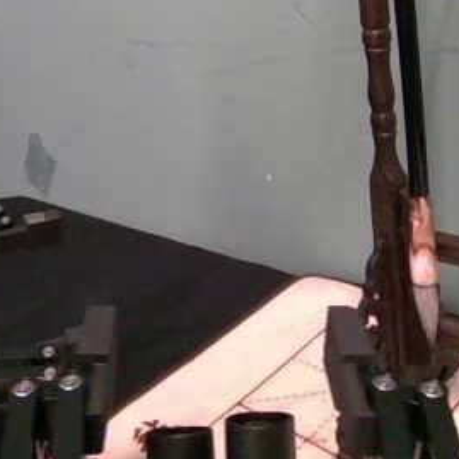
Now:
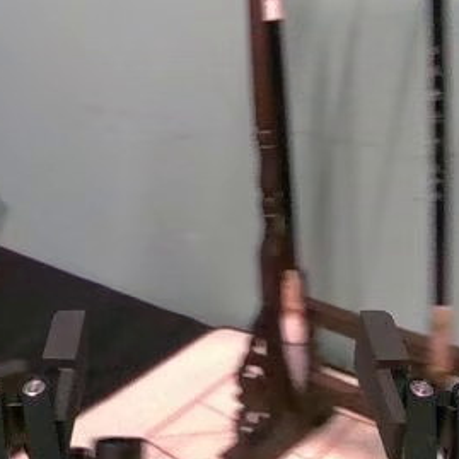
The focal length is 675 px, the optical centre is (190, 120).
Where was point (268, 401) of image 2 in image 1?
[386, 355]
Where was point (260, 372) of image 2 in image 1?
[374, 322]
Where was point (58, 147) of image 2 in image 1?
[107, 91]
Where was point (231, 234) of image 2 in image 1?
[312, 171]
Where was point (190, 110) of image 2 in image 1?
[258, 33]
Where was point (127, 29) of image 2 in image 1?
out of view
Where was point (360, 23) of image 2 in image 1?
out of view
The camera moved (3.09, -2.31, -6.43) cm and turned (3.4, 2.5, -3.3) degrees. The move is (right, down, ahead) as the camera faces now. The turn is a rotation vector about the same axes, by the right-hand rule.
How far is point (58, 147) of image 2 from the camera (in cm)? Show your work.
Same point in image 1: (107, 91)
Lens distortion: small
Without the rotation = (107, 91) rotated by (-3.4, -2.5, 3.3) degrees = (78, 125)
Parallax in y = 125 - 147 = -22 px
Pixels from centre = 125 - 120 = 5 px
Depth = (focal length * move down - pixels from centre * move ahead) / parallax = (675 * (-2.31) - 5 * (-6.43)) / (-22) = (-1559.25 - (-32.15)) / (-22) = -1527.1 / (-22) = 69.4 cm
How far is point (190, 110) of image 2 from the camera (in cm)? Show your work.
Same point in image 1: (258, 33)
Lens distortion: small
Without the rotation = (258, 33) rotated by (-3.4, -2.5, 3.3) degrees = (232, 77)
Parallax in x = 232 - 190 = 42 px
Pixels from centre = 232 - 190 = 42 px
Depth = (focal length * move right - pixels from centre * move ahead) / parallax = (675 * 3.09 - 42 * (-6.43)) / 42 = (2085.75 - (-270.06)) / 42 = 2355.81 / 42 = 56.1 cm
